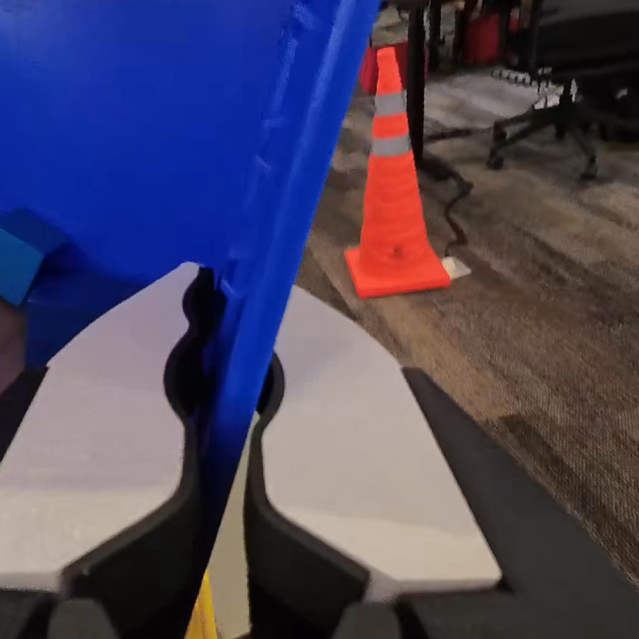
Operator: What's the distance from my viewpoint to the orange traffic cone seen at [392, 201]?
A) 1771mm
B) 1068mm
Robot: A) 1771mm
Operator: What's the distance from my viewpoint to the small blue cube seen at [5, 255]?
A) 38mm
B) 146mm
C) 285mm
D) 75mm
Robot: B) 146mm
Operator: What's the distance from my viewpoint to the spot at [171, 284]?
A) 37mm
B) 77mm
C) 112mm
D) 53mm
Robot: C) 112mm
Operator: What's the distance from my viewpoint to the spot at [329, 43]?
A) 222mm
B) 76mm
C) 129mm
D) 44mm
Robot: B) 76mm
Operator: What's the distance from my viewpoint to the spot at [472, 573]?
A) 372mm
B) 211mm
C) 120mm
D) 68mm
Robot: D) 68mm
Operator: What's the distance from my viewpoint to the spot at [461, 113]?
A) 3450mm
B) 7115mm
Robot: A) 3450mm
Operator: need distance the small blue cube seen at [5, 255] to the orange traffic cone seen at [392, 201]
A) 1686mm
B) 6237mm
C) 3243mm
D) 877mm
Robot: A) 1686mm
